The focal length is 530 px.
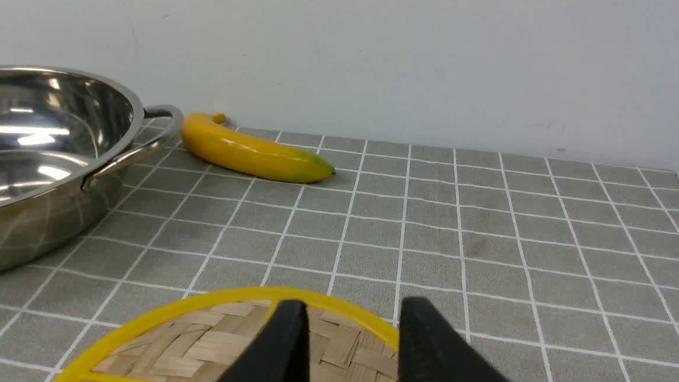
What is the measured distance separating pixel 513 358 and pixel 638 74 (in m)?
0.33

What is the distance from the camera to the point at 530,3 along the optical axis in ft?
1.62

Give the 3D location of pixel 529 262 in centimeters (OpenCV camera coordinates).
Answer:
(14.9, 5.6, 41.7)

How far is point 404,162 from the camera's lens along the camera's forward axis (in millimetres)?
550

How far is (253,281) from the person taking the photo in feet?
1.27

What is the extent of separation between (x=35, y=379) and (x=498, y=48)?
46.6cm

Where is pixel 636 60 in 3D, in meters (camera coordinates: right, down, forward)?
(0.281, -0.123, 0.508)

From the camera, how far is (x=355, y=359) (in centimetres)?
30.7

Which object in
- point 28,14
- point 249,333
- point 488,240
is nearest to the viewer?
point 249,333

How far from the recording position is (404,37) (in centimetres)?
52.9

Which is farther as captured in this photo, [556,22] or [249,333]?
[556,22]

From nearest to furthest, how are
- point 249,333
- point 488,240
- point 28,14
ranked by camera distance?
point 249,333 < point 488,240 < point 28,14

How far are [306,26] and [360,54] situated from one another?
6.1 cm

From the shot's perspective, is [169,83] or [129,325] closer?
[129,325]

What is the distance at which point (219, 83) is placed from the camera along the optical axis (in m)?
0.59

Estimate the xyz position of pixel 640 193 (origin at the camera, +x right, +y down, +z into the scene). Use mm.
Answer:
(288, 2, 514)

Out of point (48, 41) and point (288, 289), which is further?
point (48, 41)

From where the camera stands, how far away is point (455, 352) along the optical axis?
9.0 centimetres

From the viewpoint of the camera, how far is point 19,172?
496 millimetres

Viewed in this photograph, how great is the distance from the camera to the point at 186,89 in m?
0.60

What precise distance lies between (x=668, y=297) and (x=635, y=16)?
0.843ft

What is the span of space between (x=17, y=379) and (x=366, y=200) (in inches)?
11.63

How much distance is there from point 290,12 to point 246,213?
21.2 cm
